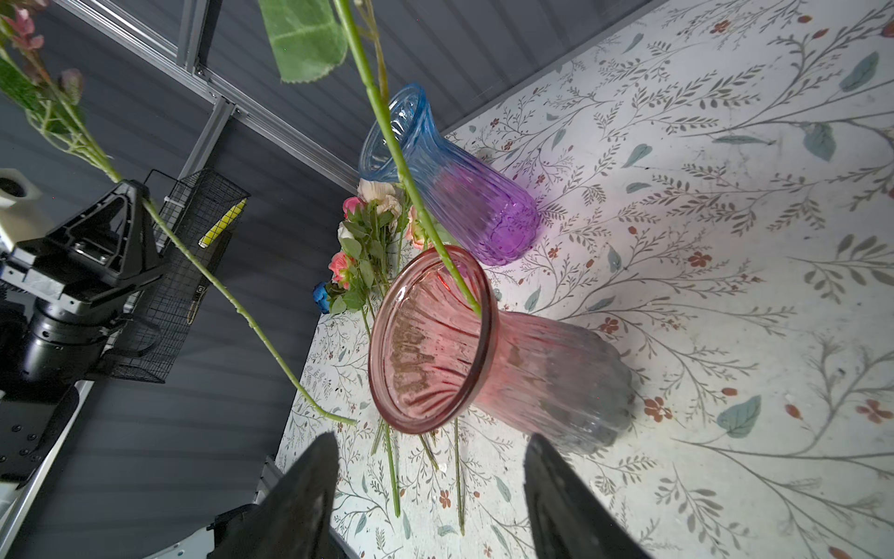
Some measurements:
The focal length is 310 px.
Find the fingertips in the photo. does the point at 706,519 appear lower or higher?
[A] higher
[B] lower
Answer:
[B]
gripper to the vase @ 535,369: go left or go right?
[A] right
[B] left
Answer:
[A]
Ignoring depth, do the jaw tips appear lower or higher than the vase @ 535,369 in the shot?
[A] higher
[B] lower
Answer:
[B]
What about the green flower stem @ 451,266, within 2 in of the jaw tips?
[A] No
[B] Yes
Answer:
[A]
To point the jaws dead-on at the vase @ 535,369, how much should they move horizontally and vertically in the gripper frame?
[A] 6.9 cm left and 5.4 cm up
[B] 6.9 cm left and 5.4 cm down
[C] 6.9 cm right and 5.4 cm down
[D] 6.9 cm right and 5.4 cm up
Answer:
[C]
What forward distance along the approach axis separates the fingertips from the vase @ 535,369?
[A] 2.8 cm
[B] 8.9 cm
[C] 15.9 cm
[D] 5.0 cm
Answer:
[B]
